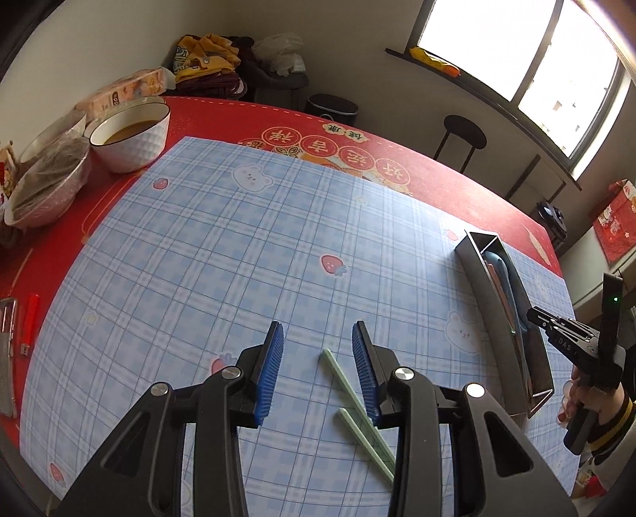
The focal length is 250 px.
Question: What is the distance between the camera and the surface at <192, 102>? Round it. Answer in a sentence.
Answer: The surface at <192, 102> is at a depth of 0.45 meters.

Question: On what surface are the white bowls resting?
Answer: A table with a red covering

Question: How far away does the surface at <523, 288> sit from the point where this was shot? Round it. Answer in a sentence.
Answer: Seen from the camera, the surface at <523, 288> lies at a depth of 0.27 meters.

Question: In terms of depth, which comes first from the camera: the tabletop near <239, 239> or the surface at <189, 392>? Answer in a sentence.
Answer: Between the tabletop near <239, 239> and the surface at <189, 392>, the one that comes first in depth is the surface at <189, 392>.

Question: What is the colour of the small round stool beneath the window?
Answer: Black

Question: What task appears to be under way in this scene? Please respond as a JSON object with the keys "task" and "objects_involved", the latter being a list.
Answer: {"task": "apparently picking up slender sticks with grippers, possibly to place them in the open box", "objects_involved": ["pale green sticks", "open grey box", "grippers"]}

